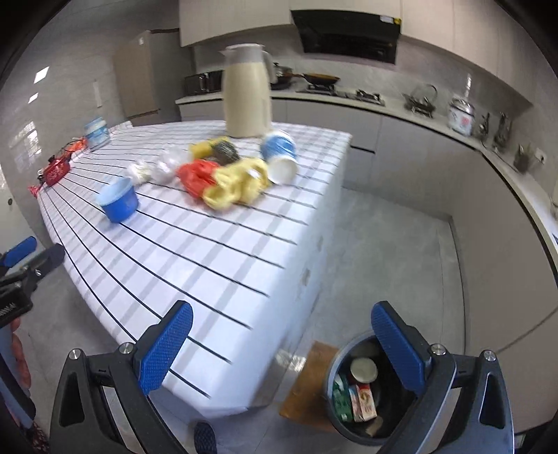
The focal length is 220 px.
Give the depth of the spot at pixel column 355, row 390 relative to the camera.
Answer:
1.4 feet
What's the distance to the spot at pixel column 203, row 87 from the camera position?
Answer:
5.6 feet
So how far away from us is the spot at pixel column 402, row 159 in this picture?
Answer:
4.6 feet
Which is more close to camera, the spot at pixel column 394, row 176 or the spot at pixel column 326, row 133?
Answer:
The spot at pixel column 326, row 133
Estimate the true distance between the spot at pixel column 394, row 176 and the spot at pixel column 409, row 164.
Answer:
0.6 feet
What's the distance to the spot at pixel column 165, row 254 from the camera position?
Answer:
0.8 feet
Estimate the distance from the camera to the spot at pixel column 409, row 164.
Answer:
4.6 feet
Quick check: how far is the spot at pixel column 402, row 159 from the spot at pixel column 326, row 133?
Answer:
4.1 feet
